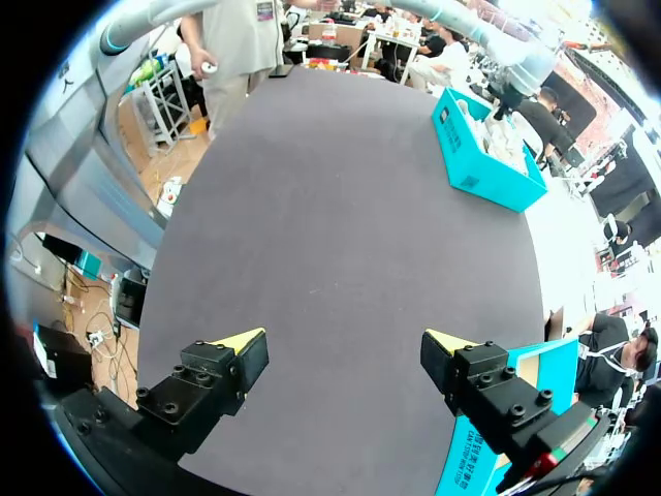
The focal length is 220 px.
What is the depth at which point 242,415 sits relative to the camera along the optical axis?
25.6cm

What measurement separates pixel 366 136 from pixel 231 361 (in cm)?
58.0

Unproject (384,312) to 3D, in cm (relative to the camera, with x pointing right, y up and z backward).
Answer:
(6.7, -10.0, -36.0)

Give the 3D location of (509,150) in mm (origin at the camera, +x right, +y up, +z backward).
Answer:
(482, 306, -449)

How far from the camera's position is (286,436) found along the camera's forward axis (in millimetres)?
256

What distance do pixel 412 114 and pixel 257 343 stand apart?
2.589 feet

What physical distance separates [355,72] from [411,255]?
7.267 feet

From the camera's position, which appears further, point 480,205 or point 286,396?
point 480,205

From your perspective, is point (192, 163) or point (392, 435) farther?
point (192, 163)

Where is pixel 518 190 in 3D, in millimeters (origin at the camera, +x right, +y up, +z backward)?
(480, 176, -442)

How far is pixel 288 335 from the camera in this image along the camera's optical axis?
32.3 cm

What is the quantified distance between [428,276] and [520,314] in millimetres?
299

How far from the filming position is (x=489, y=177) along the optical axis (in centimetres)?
43.3

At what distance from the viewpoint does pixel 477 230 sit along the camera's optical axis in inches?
18.23

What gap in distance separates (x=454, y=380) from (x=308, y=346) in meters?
0.289

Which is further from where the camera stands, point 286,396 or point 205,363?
point 286,396

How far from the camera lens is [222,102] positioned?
2.151 ft

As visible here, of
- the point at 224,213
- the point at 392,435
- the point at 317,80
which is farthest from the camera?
the point at 317,80

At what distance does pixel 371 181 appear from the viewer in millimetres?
460

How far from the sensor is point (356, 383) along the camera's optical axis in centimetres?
30.9

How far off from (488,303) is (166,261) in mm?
679

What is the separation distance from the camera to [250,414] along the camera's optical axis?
10.24 inches

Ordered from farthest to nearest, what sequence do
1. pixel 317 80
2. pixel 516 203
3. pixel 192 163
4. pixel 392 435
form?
pixel 192 163 > pixel 317 80 > pixel 516 203 > pixel 392 435
